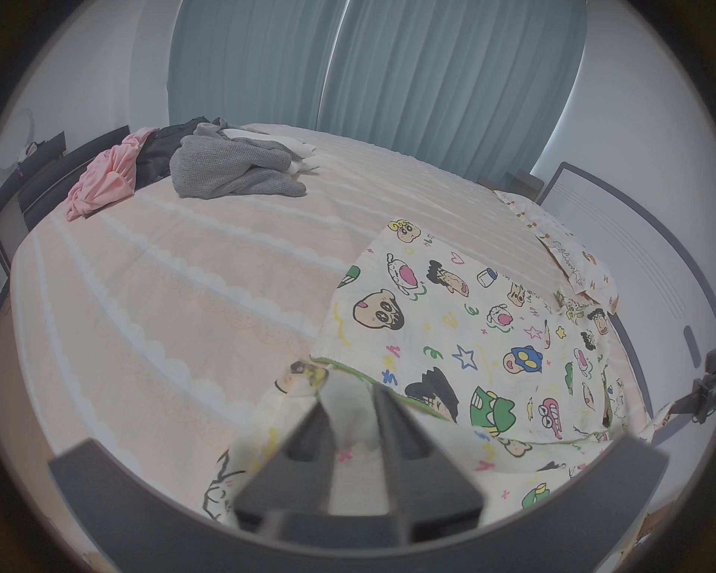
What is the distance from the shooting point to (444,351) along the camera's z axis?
156 mm

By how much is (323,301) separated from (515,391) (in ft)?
0.66

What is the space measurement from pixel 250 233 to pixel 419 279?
0.667 ft

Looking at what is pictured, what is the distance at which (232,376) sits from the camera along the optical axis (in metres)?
0.11

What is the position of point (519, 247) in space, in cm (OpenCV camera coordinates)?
(43.7, -10.4, 41.8)

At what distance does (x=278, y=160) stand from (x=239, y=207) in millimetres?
114

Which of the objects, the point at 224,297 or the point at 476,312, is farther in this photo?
the point at 476,312

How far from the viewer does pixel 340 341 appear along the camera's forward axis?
128 millimetres

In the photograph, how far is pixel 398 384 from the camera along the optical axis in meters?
0.11

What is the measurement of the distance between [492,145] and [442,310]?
1.63 meters

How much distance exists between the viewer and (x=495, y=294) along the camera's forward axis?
0.23 m

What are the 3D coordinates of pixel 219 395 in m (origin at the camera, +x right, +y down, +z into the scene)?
(-0.086, 0.069, 0.096)

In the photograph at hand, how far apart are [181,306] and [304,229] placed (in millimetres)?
158

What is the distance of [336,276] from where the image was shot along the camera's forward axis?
189 mm

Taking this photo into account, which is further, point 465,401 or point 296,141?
point 296,141

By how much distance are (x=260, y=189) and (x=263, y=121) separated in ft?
4.72

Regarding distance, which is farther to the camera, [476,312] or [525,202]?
[525,202]

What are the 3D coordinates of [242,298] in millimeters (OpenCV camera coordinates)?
(-96, 10, 148)

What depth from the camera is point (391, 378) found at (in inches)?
4.53

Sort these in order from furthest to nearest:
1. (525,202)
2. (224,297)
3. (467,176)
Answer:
1. (467,176)
2. (525,202)
3. (224,297)

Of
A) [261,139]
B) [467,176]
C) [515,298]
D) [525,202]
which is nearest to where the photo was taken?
[515,298]

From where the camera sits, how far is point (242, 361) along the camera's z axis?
0.12m

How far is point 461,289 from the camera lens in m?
0.22
